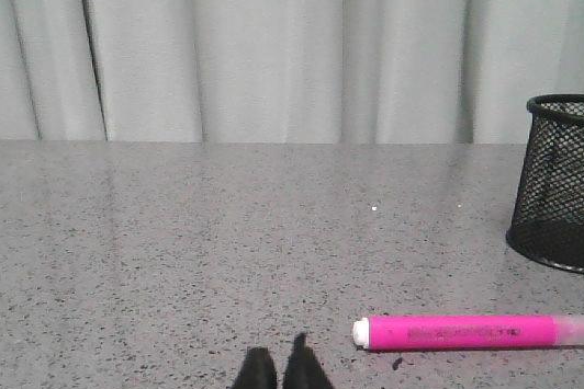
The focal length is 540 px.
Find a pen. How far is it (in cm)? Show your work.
Location: (485, 332)
Edge pixels: (488, 316), (488, 349)
Apparent size = 349 - 316 = 33 px
Physical size: about 1.6 cm
Depth = focal length * physical size / apparent size = 540 * 1.6 / 33 = 26.2 cm
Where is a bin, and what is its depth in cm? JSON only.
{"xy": [573, 183], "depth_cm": 32.8}
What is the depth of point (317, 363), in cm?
10.4
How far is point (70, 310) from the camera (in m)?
0.292
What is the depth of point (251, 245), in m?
0.370
